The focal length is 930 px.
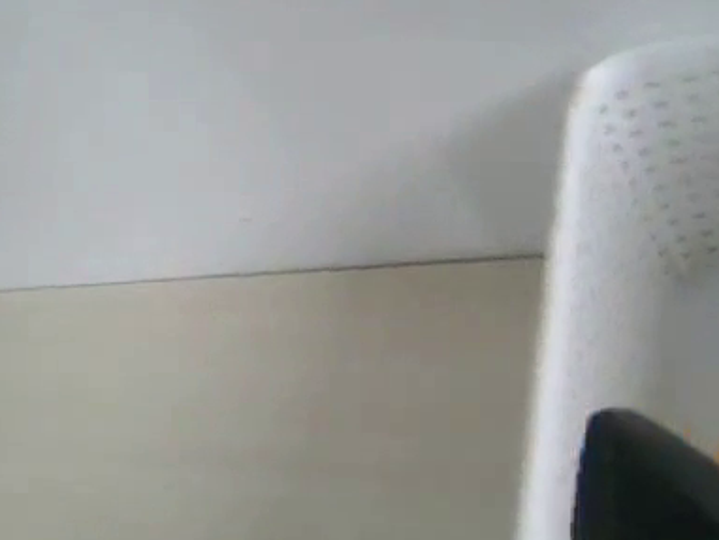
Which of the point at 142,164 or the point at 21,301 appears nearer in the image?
the point at 142,164

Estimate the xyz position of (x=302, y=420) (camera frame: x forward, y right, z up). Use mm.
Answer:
(363, -22, -58)

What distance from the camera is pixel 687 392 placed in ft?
1.000

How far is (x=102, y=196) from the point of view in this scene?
0.416m

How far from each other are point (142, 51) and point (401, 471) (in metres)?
0.179

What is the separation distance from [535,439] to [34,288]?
0.361 m

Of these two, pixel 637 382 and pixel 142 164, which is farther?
pixel 142 164

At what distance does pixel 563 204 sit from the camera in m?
0.259

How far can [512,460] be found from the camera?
0.316 meters

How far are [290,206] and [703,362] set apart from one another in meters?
0.167

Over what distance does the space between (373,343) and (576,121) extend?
13.3 cm

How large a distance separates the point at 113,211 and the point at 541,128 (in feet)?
0.669

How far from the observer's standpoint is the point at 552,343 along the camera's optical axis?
0.231 m

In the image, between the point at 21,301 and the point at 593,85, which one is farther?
the point at 21,301

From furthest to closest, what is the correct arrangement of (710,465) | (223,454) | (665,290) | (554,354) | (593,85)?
(223,454) > (665,290) > (593,85) > (554,354) > (710,465)

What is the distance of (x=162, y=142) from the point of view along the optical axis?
1.232 feet

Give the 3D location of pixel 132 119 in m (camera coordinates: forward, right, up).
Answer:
(0.369, -0.092, 0.061)

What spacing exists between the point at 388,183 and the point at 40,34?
146mm

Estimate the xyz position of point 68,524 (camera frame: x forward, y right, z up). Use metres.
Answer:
(0.376, -0.118, -0.103)

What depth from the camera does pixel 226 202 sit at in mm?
396

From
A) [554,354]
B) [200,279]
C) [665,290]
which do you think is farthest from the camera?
[200,279]

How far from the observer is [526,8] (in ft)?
0.940

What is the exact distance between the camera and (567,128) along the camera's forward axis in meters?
0.279
